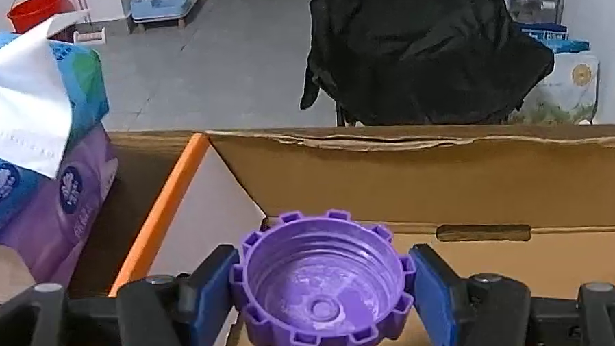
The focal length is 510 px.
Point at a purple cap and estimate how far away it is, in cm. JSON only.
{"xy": [325, 303], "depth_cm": 14.3}
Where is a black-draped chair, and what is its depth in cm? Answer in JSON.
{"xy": [416, 44], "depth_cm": 128.9}
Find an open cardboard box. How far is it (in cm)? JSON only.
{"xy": [466, 168], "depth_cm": 27.0}
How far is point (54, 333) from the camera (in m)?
0.075
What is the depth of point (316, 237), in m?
0.156
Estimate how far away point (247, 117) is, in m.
1.816
